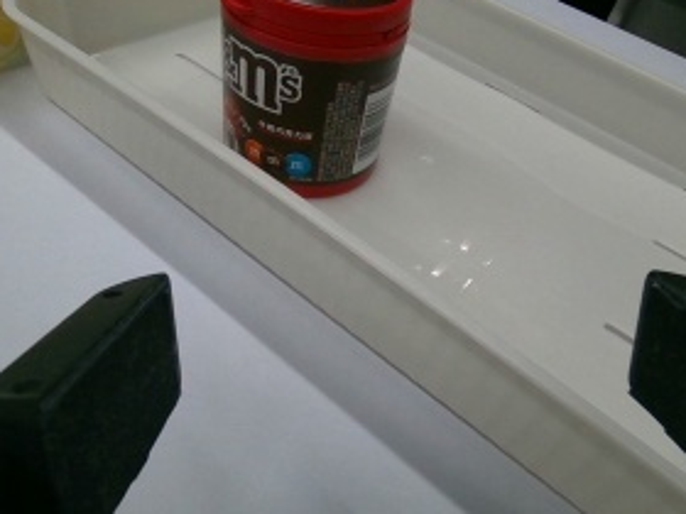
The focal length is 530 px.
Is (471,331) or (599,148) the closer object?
(471,331)

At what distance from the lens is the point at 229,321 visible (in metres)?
0.170

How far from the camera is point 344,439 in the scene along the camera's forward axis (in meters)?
0.151

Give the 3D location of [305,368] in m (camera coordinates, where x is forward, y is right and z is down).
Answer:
(0.164, -0.011, 0.034)

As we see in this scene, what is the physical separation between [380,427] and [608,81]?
0.219 meters

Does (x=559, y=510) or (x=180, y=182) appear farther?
(x=180, y=182)

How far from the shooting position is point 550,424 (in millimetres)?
134

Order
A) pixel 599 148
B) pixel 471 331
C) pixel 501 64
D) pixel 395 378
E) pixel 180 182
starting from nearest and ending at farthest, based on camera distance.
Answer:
pixel 471 331 → pixel 395 378 → pixel 180 182 → pixel 599 148 → pixel 501 64

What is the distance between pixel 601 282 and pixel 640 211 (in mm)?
59

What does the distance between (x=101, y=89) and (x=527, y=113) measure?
209mm

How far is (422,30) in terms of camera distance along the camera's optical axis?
320 millimetres

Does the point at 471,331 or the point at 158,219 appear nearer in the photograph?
the point at 471,331

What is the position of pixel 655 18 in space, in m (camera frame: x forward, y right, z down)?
(1.569, 0.941, -0.719)

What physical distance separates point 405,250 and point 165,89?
0.137 meters

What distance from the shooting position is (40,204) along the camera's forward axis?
0.190 meters

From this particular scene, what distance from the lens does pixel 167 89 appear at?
24.7cm

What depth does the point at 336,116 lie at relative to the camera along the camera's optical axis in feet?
0.597

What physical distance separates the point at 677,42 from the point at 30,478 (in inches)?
76.91

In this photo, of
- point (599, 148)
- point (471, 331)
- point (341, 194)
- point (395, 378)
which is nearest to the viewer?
point (471, 331)

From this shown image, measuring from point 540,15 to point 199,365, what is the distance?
0.368 meters

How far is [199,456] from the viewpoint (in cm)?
14.1

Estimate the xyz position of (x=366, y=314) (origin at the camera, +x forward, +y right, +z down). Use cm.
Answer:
(16.0, 0.7, 1.7)

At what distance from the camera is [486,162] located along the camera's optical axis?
0.248 m
